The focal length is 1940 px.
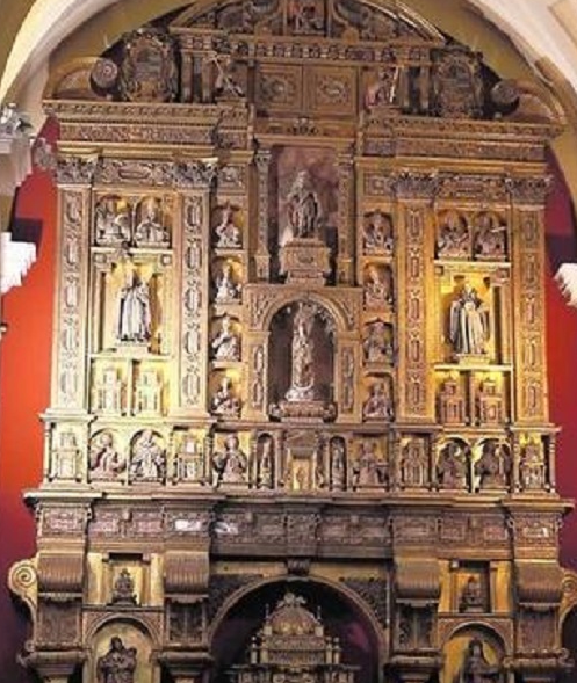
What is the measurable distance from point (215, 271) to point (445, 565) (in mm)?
3769

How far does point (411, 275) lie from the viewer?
19.8 m

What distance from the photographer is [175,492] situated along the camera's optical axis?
1886 cm

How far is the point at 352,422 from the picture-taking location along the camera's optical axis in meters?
19.4

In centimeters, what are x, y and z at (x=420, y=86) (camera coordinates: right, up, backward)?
(140, 269, -2044)

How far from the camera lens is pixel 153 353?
19.5 m

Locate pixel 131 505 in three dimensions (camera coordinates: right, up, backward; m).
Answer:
(-1.54, -1.61, -19.03)

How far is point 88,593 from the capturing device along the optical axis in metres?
18.8

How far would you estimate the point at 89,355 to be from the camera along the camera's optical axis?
63.5 ft

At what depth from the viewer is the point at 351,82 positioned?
67.0ft

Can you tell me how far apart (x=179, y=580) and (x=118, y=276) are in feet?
10.5

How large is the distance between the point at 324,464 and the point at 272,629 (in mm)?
1733

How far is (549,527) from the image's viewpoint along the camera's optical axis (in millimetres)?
19403

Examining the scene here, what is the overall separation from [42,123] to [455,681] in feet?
23.4

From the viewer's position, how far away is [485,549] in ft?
63.5

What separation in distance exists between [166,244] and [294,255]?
4.29 feet

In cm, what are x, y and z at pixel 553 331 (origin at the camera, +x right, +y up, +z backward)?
(278, 11, -2036)

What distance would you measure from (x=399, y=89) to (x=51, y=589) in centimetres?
636
